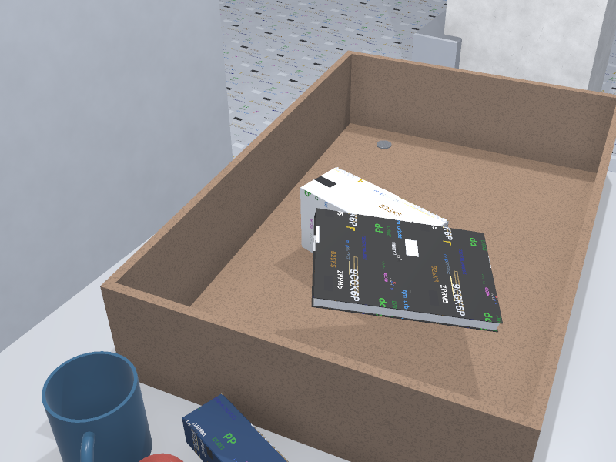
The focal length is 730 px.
1. i need the depth for the spot at <179, 323>
Use m.
Roughly 0.654 metres
2. i need the depth for the book at <403, 271>
Use m.
Roughly 0.714 metres
3. i need the depth for the spot at <221, 159>
Use m.
Roughly 1.437 metres
